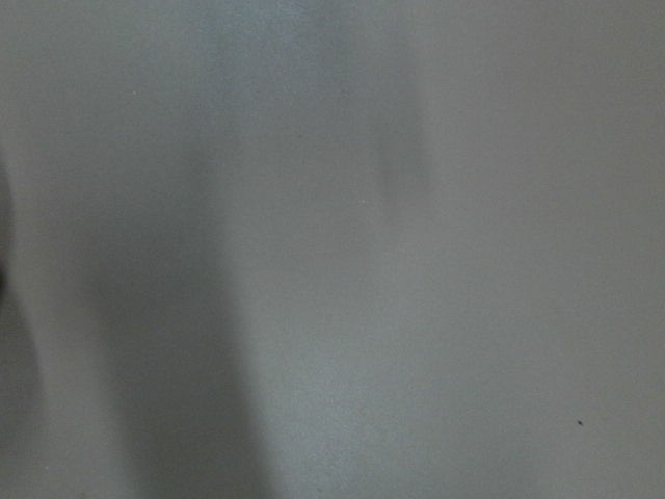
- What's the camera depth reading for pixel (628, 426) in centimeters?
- 35.3cm
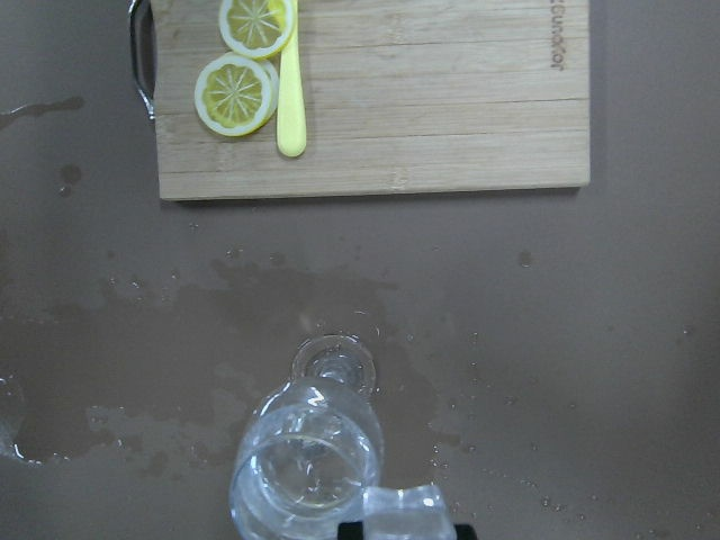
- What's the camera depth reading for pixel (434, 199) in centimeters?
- 41.2cm
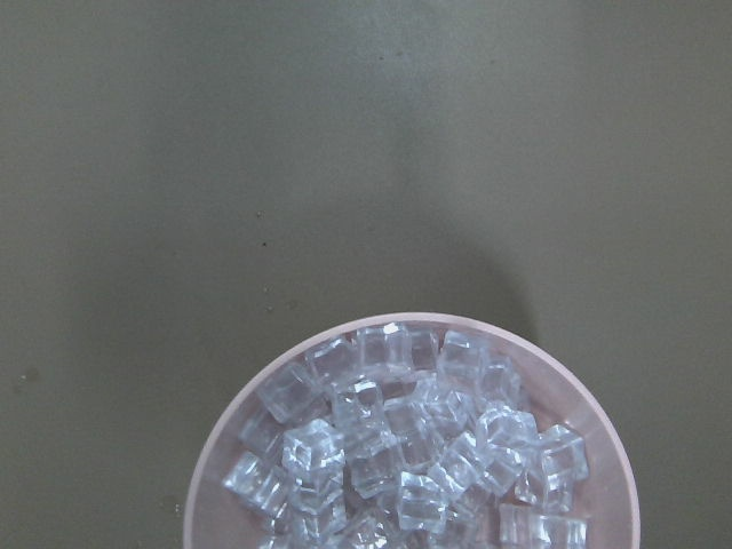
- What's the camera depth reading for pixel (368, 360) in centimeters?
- 25.2cm
